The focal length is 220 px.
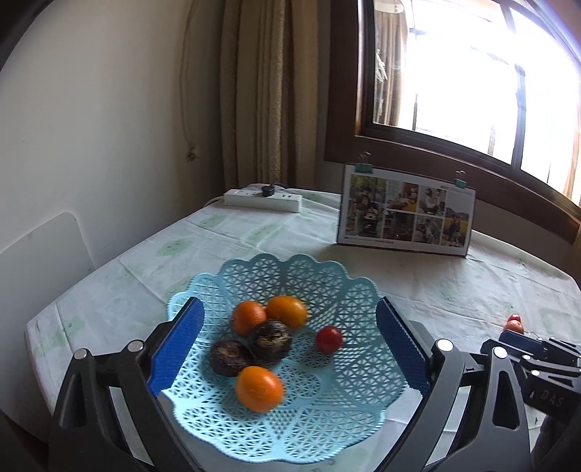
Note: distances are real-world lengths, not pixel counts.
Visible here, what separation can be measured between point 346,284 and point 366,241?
174 mm

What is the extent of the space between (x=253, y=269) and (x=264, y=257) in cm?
1.9

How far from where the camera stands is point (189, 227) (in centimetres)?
42.7

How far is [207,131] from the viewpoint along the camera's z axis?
74.4cm

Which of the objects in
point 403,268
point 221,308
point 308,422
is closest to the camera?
point 308,422

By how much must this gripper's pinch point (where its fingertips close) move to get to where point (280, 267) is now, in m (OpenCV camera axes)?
(-0.009, -0.001, 0.131)

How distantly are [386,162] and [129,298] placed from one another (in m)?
0.838

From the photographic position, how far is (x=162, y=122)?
0.578 metres

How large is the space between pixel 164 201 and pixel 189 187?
0.385 ft

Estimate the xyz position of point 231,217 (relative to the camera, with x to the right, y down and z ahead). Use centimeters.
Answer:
(-12.2, -4.6, 47.3)

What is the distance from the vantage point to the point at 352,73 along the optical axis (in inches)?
24.76

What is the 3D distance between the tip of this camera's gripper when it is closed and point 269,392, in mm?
83

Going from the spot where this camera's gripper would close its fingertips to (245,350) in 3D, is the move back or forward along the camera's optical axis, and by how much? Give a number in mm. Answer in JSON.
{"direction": "forward", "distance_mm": 53}

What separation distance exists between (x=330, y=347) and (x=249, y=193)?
0.420 meters

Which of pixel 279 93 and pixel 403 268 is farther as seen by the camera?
pixel 279 93

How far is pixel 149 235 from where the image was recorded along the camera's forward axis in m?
0.660

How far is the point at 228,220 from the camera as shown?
46.1 centimetres

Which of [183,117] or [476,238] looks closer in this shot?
[476,238]

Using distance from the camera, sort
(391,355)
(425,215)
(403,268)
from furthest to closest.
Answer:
(425,215) > (403,268) > (391,355)

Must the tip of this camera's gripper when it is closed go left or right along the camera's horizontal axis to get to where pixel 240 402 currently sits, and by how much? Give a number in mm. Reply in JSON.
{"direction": "left", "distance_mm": 40}

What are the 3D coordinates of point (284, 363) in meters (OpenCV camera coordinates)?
(-0.003, 0.120, 0.192)

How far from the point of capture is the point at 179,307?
191mm

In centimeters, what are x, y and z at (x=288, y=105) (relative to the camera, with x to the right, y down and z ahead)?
(-0.1, -46.5, 68.2)

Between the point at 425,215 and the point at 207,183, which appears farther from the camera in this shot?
the point at 207,183

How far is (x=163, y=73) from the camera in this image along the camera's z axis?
0.491 meters

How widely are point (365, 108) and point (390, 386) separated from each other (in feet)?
3.043

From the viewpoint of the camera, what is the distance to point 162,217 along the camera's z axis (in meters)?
0.693
